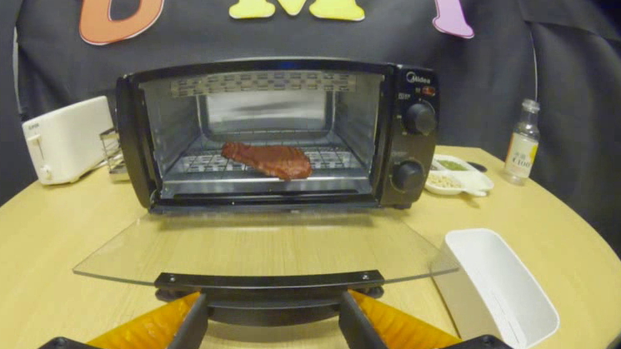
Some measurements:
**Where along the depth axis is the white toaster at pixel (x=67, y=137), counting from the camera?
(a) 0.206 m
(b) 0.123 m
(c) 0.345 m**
(c) 0.345 m

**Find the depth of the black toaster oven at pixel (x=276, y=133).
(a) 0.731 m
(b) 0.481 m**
(b) 0.481 m

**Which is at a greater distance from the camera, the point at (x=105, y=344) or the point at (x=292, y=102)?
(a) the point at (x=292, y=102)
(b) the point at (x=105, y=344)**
(a) the point at (x=292, y=102)

